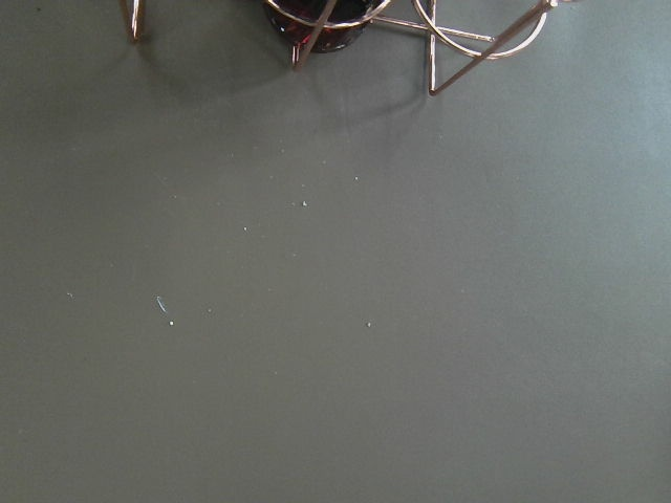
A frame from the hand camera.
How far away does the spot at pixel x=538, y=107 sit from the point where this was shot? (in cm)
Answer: Seen from the camera, the spot at pixel x=538, y=107 lies at a depth of 34.1 cm.
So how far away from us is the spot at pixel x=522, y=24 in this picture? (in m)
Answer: The camera sees the spot at pixel x=522, y=24 at a depth of 0.222 m.
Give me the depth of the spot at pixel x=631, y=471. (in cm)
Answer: The camera is separated from the spot at pixel x=631, y=471 by 34.8 cm.
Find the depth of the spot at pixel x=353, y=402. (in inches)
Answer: The spot at pixel x=353, y=402 sits 11.5 in from the camera.
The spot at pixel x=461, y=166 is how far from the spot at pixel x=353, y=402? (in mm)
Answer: The spot at pixel x=461, y=166 lies at a distance from the spot at pixel x=353, y=402 of about 167 mm.
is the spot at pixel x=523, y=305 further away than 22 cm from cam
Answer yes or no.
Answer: Yes
